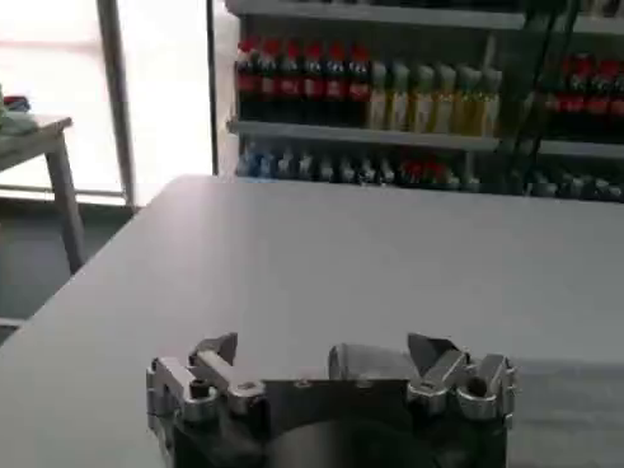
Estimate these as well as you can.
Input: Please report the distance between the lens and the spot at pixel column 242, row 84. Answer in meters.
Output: about 1.34 m
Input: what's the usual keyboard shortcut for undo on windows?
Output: ctrl+z
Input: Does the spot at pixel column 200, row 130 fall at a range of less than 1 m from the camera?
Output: no
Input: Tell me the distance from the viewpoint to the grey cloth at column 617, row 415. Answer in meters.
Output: about 0.30 m
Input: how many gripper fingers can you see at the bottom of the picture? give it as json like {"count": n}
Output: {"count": 2}
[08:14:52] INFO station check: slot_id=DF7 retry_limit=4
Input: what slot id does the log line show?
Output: the slot id in the log is DF7.
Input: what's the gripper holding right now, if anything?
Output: nothing that i can see
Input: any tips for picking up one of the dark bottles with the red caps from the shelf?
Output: grip it firmly around the body and keep it upright so it doesn't knock over the ones next to it.
